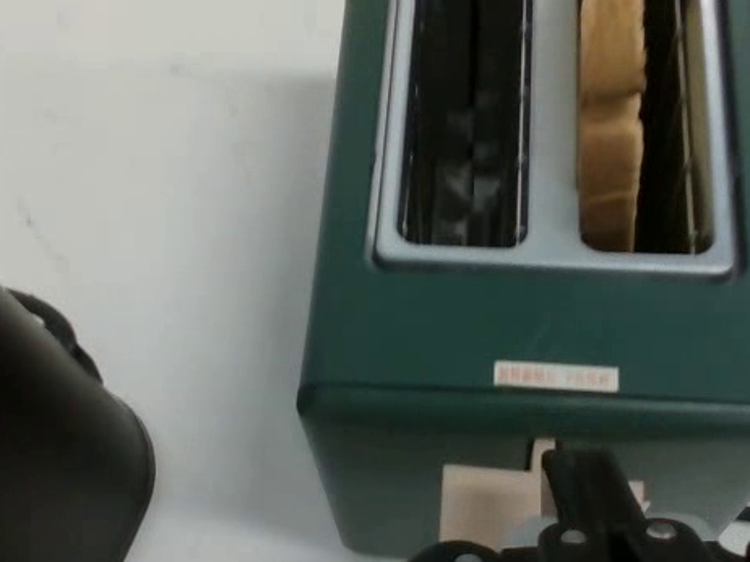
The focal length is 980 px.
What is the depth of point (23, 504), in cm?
30.5
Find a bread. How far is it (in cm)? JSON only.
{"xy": [611, 114], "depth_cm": 25.0}
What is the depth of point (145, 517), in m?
0.40
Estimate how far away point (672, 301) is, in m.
0.25
